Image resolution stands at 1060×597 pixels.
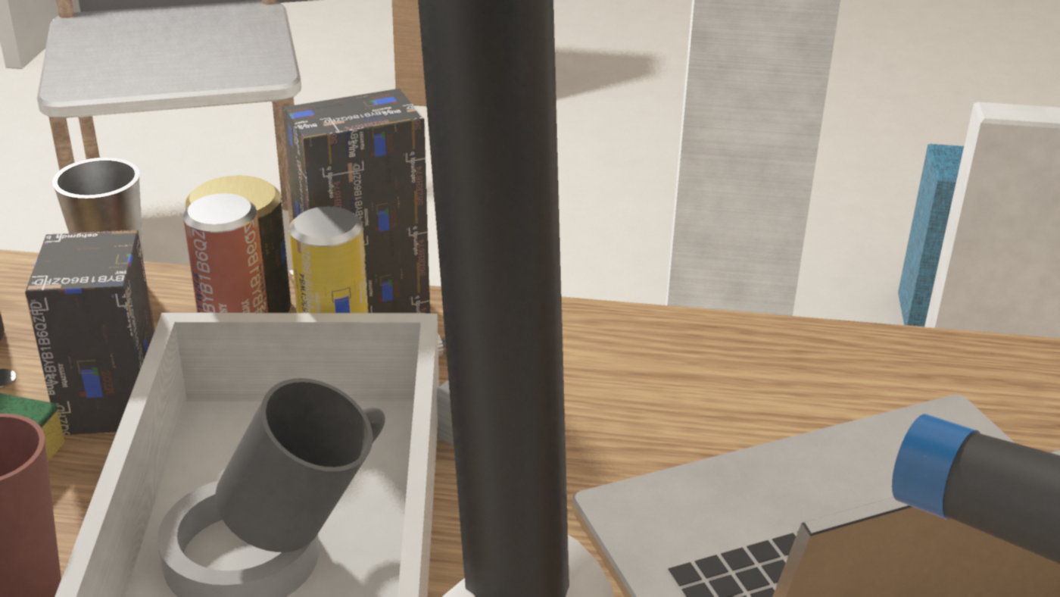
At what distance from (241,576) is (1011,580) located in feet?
1.471

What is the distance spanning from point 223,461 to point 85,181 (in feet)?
0.998

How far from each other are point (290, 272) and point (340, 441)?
0.336 meters

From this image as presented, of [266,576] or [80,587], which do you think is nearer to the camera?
[80,587]

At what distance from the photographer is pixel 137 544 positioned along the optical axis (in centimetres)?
85.9

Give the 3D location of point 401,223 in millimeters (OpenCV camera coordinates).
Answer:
(-100, -59, 1036)

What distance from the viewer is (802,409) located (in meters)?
1.005

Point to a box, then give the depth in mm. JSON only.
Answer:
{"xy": [369, 182], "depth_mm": 1006}

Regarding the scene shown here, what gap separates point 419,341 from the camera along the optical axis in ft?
3.185

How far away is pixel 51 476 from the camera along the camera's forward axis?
92.8 centimetres

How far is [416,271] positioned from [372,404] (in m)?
0.125

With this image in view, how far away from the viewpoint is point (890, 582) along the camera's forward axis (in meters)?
0.664

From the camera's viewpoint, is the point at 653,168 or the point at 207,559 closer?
the point at 207,559

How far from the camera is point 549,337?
52.7cm

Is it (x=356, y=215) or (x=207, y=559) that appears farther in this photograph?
(x=356, y=215)

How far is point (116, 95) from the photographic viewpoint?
223.0 centimetres

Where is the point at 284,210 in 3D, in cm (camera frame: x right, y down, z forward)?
(-52.5, -18.7, 283.9)

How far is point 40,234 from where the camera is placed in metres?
2.741
